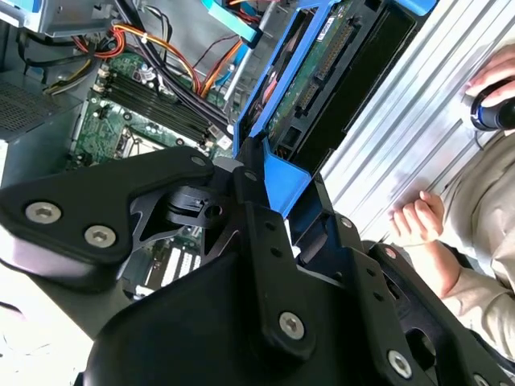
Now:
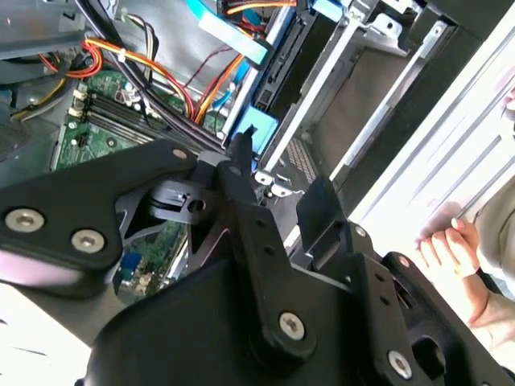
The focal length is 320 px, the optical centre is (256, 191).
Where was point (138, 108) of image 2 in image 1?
[152, 86]
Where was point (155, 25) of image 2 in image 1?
[170, 15]
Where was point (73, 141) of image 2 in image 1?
[94, 114]
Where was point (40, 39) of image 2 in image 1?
[79, 24]
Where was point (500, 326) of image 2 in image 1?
[468, 294]
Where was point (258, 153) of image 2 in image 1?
hidden
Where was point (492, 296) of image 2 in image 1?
[463, 270]
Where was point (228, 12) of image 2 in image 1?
[230, 3]
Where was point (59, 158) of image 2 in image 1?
[81, 129]
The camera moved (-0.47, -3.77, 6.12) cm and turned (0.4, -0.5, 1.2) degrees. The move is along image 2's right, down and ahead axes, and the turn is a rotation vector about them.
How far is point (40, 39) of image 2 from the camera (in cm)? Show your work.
Match in image 1: (79, 24)
Lens distortion: small
With the camera's turn undone = (79, 24) rotated by (-0.4, 0.5, -1.2) degrees = (80, 31)
Parallax in x = 80 - 40 = 40 px
Pixels from centre = 80 - 256 = -176 px
Depth = (focal length * move right - pixels from centre * move ahead) / parallax = (320 * (-0.47) - (-176) * 6.12) / 40 = (-150.4 - (-1077.12)) / 40 = 926.72 / 40 = 23.2 cm
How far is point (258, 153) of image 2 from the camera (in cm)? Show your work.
Match in image 1: hidden, so can't triangulate
Estimated depth ~ 21.8 cm
